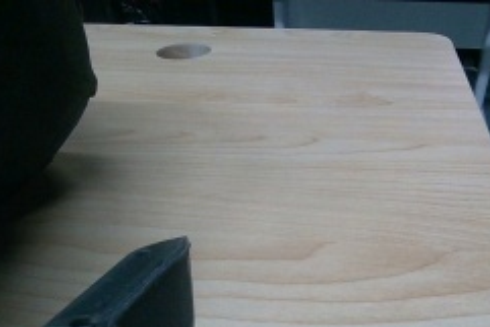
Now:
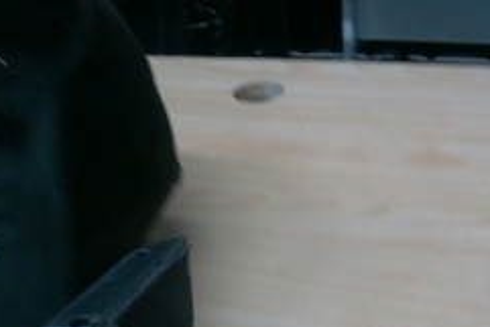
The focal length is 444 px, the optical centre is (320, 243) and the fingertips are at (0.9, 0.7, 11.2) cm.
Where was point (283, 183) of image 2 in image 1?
[210, 122]
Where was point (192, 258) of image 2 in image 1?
[109, 188]
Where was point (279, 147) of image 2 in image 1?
[205, 94]
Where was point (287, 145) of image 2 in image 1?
[214, 92]
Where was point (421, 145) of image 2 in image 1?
[350, 90]
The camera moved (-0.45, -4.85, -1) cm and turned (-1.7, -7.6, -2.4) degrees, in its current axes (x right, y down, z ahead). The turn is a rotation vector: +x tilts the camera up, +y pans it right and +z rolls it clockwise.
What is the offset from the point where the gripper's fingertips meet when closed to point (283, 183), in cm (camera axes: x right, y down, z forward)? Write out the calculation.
Same point in image 1: (210, 122)
Lens distortion: small
With the camera's turn undone = (210, 122) rotated by (1.7, 7.6, 2.4) degrees = (275, 107)
Shift in y = 107 - 183 = -76 px
Pixels from centre = 107 - 243 = -136 px
Depth = (focal length × move down - pixels from centre × move ahead) / shift = (444 × (-4.85) - (-136) × (-1)) / (-76) = (-2153.4 - 136) / (-76) = -2289.4 / (-76) = 30.1 cm
Right of the camera = (x - centre x) × depth / focal length = (283 - 320) × 30.1 / 444 = -2.5 cm
Down from the camera = (y - centre y) × depth / focal length = (183 - 243) × 30.1 / 444 = -4.1 cm
From the fingertips = (right, down, depth) - fingertips = (-2.5, -4.1, 30.1) - (0.9, 0.7, 11.2) = (-3.4, -4.8, 18.9) cm
Between the fingers? no
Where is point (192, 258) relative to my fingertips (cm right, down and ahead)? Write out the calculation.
Same point in image 1: (109, 188)
Lens distortion: small
With the camera's turn undone = (109, 188) rotated by (1.7, 7.6, 2.4) degrees = (179, 171)
Shift in y = 171 - 258 = -87 px
Pixels from centre = 171 - 243 = -72 px
Depth = (focal length × move down - pixels from centre × move ahead) / shift = (444 × (-4.85) - (-72) × (-1)) / (-87) = (-2153.4 - 72) / (-87) = -2225.4 / (-87) = 25.6 cm
Right of the camera = (x - centre x) × depth / focal length = (192 - 320) × 25.6 / 444 = -7.4 cm
Down from the camera = (y - centre y) × depth / focal length = (258 - 243) × 25.6 / 444 = 0.9 cm
From the fingertips = (right, down, depth) - fingertips = (-7.4, 0.9, 25.6) - (0.9, 0.7, 11.2) = (-8.3, 0.2, 14.4) cm
Between the fingers? no
